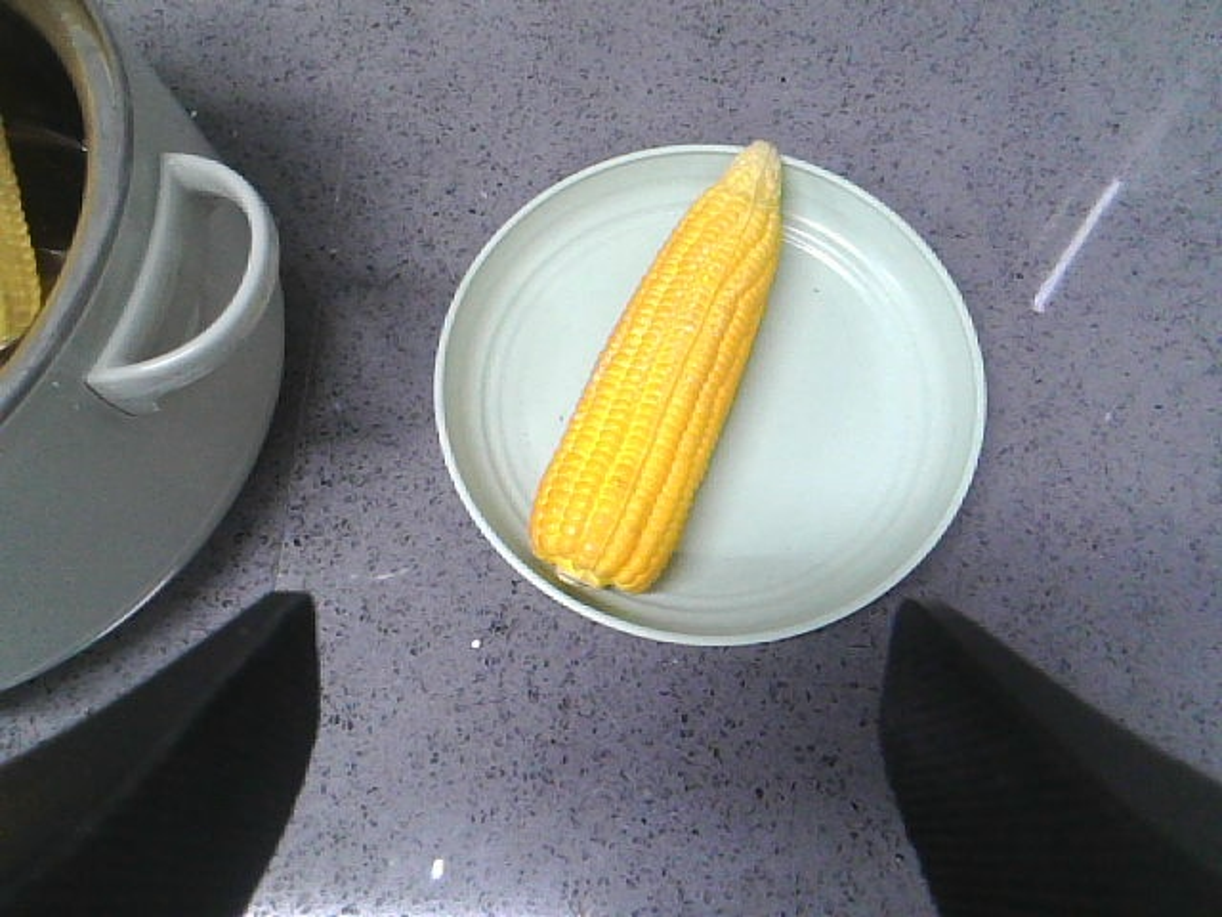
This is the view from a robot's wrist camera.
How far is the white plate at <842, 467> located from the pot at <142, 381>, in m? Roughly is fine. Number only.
0.23
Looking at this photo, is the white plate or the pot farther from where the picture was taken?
white plate
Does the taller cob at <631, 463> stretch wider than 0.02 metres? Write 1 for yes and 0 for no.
1
